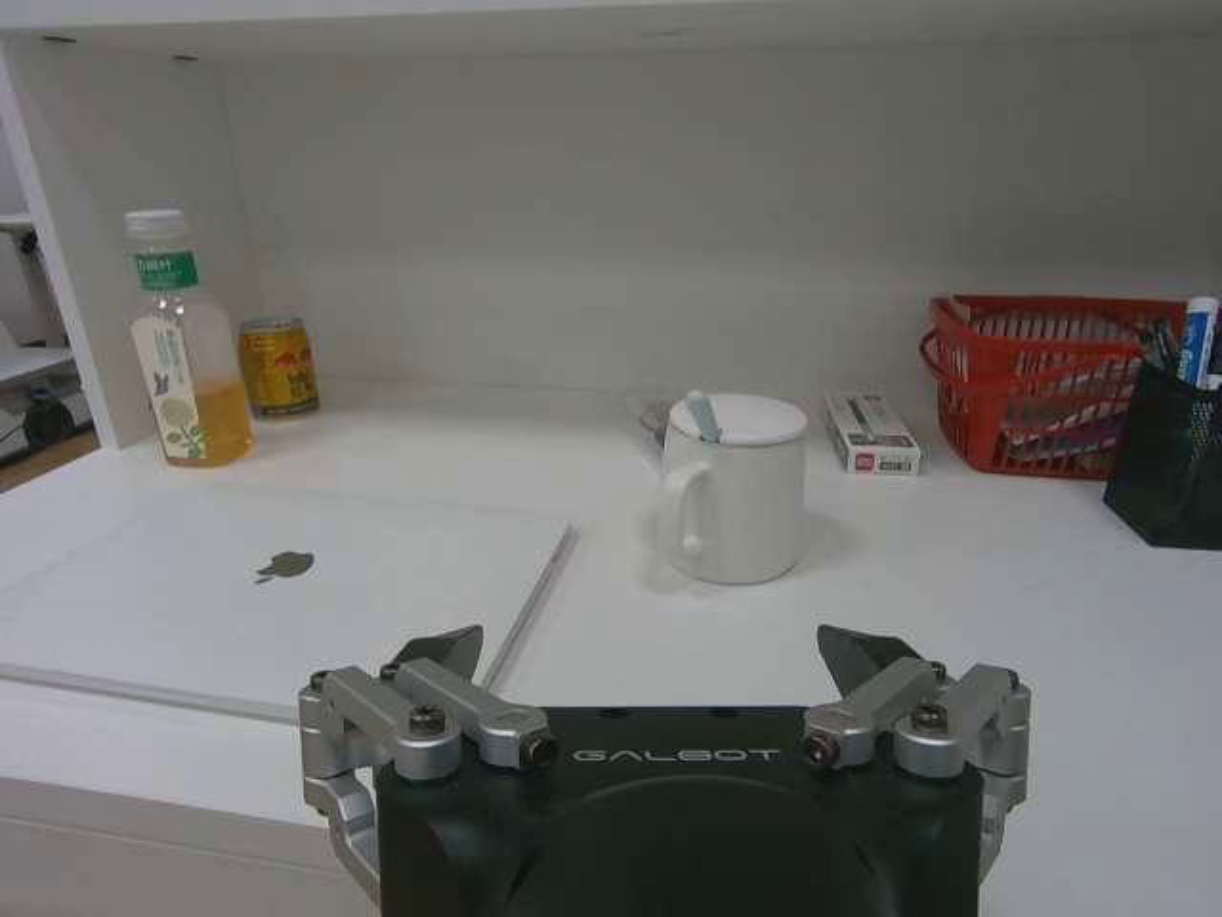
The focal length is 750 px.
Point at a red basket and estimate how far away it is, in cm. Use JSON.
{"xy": [1041, 381], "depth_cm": 55.8}
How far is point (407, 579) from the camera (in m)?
0.45
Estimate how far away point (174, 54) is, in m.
0.68
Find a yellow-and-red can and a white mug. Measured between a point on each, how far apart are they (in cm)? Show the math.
Yellow-and-red can: at (279, 369), depth ≈ 71.3 cm
White mug: at (732, 490), depth ≈ 43.7 cm
Offset in the image plane ≈ 40.2 cm
Depth offset = 71.3 − 43.7 = 27.6 cm
Total distance = √(offset in the image plane² + depth offset²) = √(40.2² + 27.6²) = 48.8 cm
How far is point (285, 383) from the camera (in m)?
0.72
